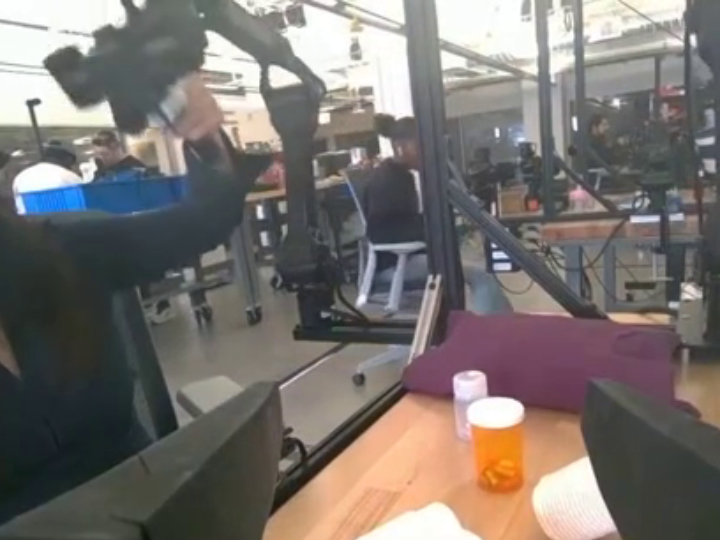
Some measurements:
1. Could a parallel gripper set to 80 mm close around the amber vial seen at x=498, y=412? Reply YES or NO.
YES
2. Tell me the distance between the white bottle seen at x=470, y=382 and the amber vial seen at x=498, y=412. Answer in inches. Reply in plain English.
The distance separating the white bottle seen at x=470, y=382 and the amber vial seen at x=498, y=412 is roughly 3.3 in.
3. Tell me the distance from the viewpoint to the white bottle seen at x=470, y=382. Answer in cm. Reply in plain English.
The white bottle seen at x=470, y=382 is at a depth of 54.3 cm.
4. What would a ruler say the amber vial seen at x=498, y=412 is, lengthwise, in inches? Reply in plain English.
Tip to tip, the amber vial seen at x=498, y=412 measures about 3.0 in.
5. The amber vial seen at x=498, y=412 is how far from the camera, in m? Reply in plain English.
Looking through the camera, the amber vial seen at x=498, y=412 is about 0.461 m away.
